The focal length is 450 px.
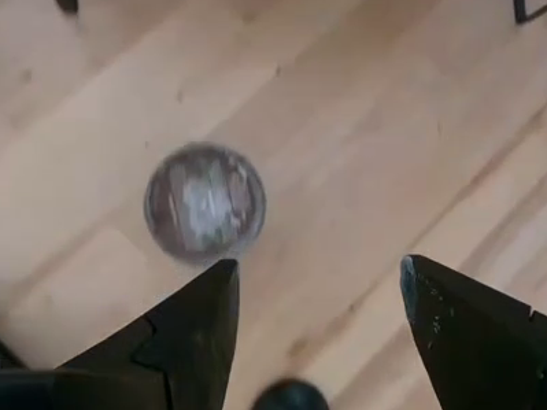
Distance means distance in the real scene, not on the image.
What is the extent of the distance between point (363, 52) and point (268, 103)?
0.099m

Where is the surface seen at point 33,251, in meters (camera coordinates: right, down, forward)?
(-0.184, 0.036, 0.341)

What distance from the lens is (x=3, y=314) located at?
337 millimetres

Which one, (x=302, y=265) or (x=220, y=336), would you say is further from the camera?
(x=302, y=265)

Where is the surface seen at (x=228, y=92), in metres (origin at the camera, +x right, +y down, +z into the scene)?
(-0.037, -0.094, 0.367)

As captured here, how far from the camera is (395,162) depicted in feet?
1.288

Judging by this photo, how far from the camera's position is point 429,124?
399 mm

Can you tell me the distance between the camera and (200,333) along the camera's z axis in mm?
73

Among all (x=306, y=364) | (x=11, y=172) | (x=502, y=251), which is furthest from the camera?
(x=502, y=251)

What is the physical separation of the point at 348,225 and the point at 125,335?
329 mm

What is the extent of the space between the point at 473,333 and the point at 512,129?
0.401 meters

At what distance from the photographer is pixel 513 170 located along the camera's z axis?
41.3 centimetres

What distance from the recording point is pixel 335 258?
38.2cm

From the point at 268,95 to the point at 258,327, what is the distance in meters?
0.194

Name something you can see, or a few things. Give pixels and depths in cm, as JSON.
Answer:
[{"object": "grey jar candle", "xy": [206, 202], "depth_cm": 28.0}]

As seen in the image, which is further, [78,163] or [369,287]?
[369,287]

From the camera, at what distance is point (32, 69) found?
1.123 ft

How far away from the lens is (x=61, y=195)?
34.5cm
